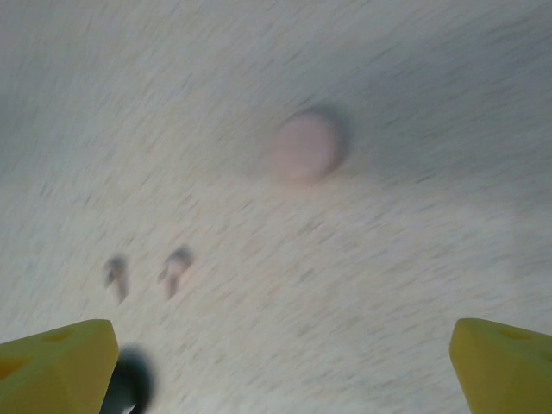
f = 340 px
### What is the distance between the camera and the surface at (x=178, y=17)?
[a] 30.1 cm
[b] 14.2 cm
[a] 30.1 cm

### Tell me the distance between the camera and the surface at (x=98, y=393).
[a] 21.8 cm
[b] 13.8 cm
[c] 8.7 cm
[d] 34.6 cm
[c] 8.7 cm

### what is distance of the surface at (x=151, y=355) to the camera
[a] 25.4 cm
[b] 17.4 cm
[a] 25.4 cm

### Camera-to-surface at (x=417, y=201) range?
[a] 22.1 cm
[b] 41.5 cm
[a] 22.1 cm

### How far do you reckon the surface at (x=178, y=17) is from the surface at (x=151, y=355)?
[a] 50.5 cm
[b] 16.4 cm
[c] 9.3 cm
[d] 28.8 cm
[d] 28.8 cm

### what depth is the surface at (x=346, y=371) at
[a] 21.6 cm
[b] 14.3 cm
[a] 21.6 cm

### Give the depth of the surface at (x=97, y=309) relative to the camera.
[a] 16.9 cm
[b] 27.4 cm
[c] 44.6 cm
[b] 27.4 cm

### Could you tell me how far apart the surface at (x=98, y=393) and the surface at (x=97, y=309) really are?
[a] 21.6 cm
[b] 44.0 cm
[a] 21.6 cm

